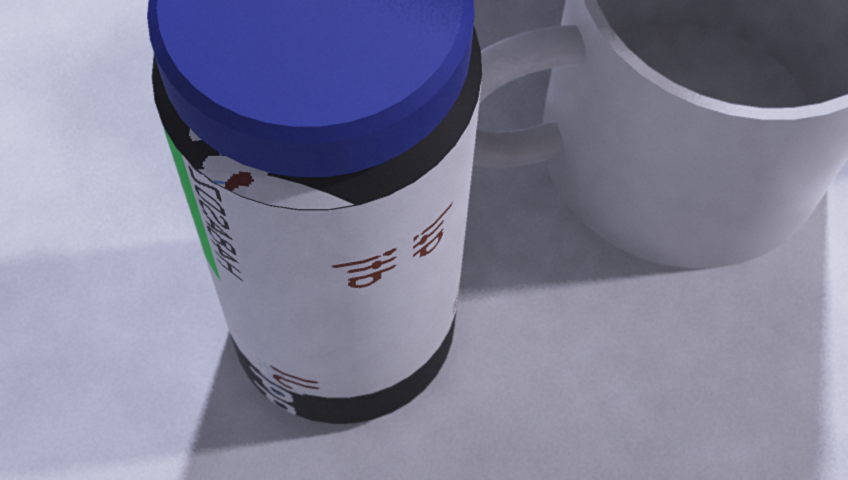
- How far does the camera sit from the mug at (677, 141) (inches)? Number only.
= 11.6
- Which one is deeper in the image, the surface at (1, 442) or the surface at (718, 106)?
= surface at (1, 442)
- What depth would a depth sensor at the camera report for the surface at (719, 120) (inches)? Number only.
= 11.1
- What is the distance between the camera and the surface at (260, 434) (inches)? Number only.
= 12.8
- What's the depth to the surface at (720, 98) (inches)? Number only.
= 14.6
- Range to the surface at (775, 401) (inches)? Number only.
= 13.1
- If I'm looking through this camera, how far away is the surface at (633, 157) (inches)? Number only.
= 12.2
